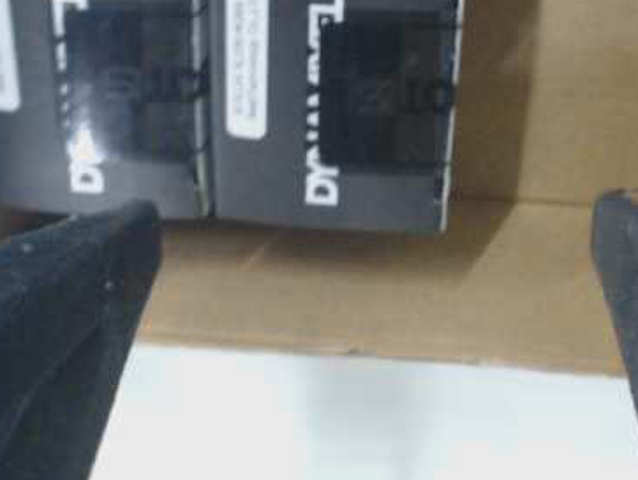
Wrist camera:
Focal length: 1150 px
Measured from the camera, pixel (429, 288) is 26 cm away.
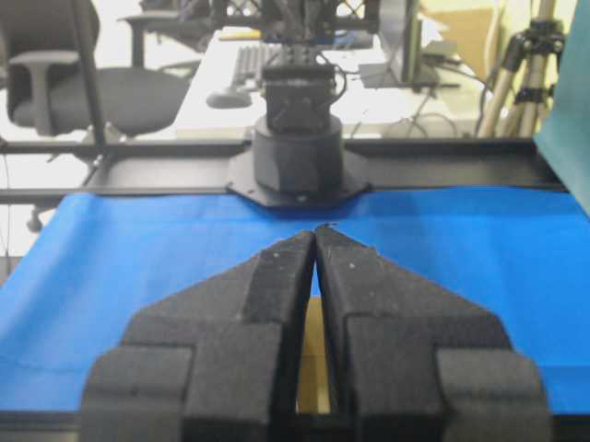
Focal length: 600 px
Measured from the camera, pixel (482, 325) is 9 cm away.
